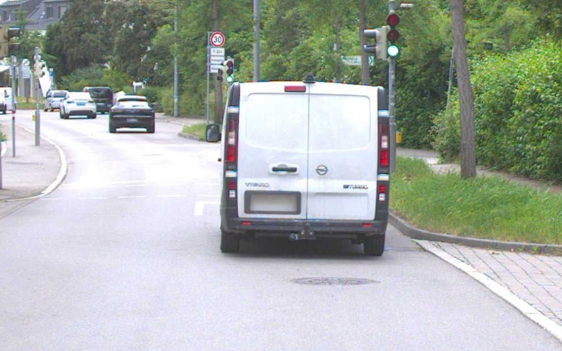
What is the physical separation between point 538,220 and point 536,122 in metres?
15.5

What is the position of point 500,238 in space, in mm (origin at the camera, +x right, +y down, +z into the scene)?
(2600, 746, 23041)

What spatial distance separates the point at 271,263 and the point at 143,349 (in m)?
7.06

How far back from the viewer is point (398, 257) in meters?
21.2

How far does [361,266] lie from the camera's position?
20.0 metres

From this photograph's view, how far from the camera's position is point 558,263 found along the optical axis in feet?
67.3

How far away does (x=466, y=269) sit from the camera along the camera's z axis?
64.3 ft

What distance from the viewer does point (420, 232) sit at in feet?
83.1

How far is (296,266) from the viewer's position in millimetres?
19828

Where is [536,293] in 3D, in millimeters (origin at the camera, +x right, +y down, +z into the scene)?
(2278, 1050, 17301)

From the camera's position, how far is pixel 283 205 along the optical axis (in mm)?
20683

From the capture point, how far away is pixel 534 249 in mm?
22294

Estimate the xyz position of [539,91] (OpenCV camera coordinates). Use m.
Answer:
(5.14, -1.67, 38.59)

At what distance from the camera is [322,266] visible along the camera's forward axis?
19915 millimetres

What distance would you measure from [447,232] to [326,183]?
4.12m
